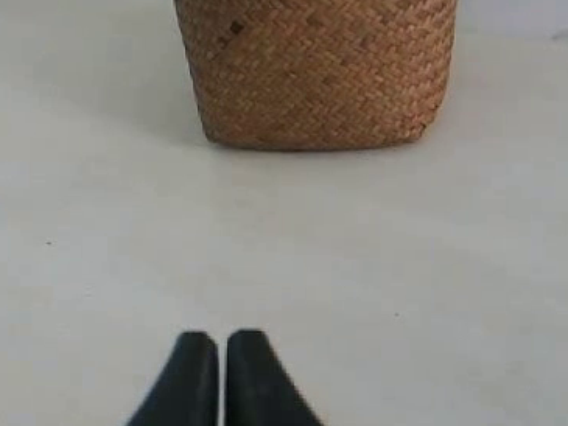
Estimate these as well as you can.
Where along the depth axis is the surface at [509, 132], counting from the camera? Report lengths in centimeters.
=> The surface at [509, 132] sits about 55.6 centimeters away.
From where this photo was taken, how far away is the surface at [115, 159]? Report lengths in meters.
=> Approximately 0.592 meters.
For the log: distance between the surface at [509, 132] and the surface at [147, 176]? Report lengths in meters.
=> Straight line: 0.263 meters.
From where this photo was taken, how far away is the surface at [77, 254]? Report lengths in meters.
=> The camera is 0.493 meters from the surface at [77, 254].
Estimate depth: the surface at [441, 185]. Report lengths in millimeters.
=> About 511 millimeters from the camera.
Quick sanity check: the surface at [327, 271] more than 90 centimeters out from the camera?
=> No.
